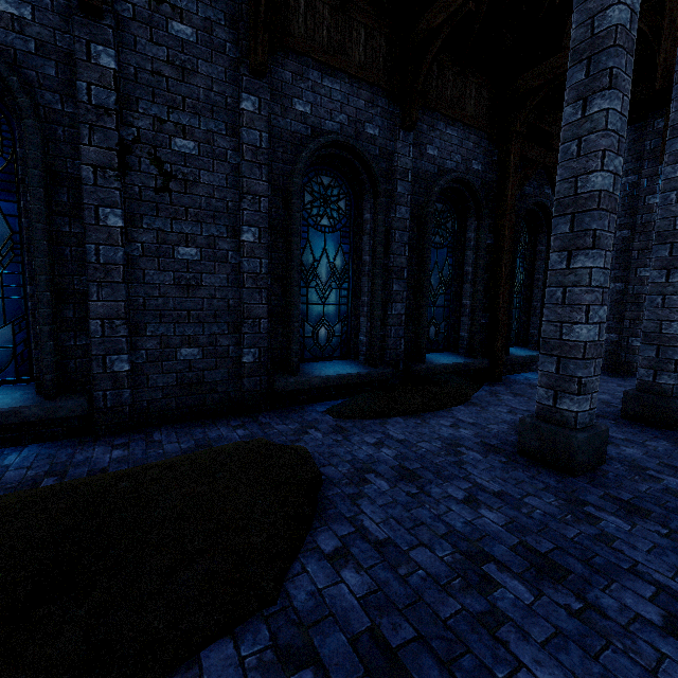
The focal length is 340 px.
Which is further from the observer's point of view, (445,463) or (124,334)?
(124,334)

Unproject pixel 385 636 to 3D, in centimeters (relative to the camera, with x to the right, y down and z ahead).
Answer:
(27, 172, 196)

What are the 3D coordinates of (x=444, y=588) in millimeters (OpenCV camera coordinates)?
(715, 1692, 2299)

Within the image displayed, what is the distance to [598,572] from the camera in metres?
2.47

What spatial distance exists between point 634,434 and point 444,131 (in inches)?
262

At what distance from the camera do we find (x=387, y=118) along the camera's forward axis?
652 cm

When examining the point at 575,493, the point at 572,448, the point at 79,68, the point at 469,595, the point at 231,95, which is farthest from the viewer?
the point at 231,95

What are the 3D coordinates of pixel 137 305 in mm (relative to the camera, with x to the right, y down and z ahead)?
(-2832, -468, 4758)

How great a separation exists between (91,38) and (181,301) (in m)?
3.32

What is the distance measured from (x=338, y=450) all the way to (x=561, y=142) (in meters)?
4.55

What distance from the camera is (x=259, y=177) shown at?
17.6ft

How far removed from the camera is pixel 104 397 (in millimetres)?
4621

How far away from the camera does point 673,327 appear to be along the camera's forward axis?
538 cm

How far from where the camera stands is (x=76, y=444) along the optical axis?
437 centimetres

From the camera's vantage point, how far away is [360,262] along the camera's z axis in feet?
22.6

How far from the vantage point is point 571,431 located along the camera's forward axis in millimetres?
3846

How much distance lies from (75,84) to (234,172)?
6.64 ft

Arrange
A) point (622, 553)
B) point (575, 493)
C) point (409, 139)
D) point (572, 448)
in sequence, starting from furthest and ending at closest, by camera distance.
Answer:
point (409, 139)
point (572, 448)
point (575, 493)
point (622, 553)

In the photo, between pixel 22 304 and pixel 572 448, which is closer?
pixel 572 448

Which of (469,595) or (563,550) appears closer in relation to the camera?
(469,595)

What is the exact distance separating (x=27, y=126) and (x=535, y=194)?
10410mm

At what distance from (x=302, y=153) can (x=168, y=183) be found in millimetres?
2132

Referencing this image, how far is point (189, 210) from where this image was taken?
496cm
